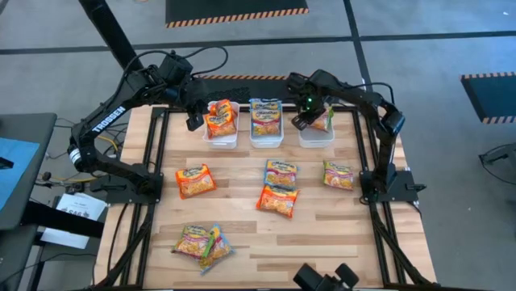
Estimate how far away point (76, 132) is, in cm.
61.7
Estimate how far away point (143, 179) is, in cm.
90.4
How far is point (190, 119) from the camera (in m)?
0.750
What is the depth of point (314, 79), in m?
0.794
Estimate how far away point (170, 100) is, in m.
0.710
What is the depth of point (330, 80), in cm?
78.6
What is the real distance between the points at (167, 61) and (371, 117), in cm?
57.1
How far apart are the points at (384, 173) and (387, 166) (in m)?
0.039
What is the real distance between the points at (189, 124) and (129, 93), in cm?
18.5
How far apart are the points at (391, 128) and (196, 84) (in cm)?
55.9
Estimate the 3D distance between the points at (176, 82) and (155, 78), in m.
0.052
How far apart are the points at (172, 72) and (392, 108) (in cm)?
62.1
